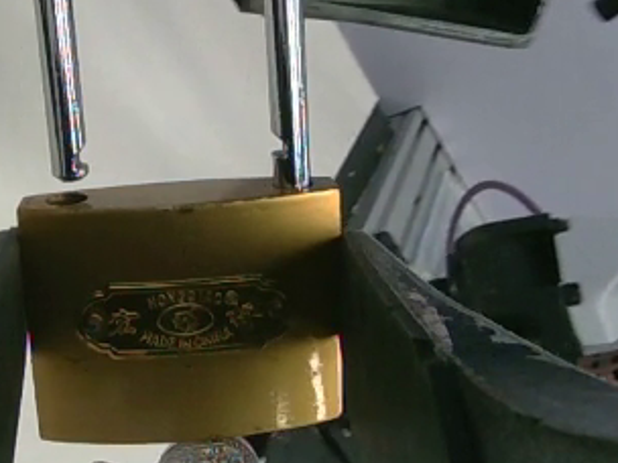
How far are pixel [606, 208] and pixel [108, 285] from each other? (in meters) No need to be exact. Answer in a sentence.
From pixel [606, 208] to pixel [108, 285] it is 0.77 m.
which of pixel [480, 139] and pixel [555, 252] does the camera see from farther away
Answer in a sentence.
In this photo, of pixel [480, 139] and pixel [555, 252], the more distant one is pixel [480, 139].
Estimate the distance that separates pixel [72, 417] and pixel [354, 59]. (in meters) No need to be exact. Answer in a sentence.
Going straight from pixel [72, 417] to pixel [354, 59] covers 0.63 m.
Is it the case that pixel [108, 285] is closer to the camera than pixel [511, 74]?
Yes.
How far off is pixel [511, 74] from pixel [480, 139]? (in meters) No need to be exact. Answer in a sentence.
Measured point to point, pixel [480, 139] and pixel [511, 74] are 0.08 m apart.
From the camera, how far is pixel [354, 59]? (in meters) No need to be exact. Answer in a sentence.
Looking through the camera, pixel [354, 59] is about 0.73 m away.
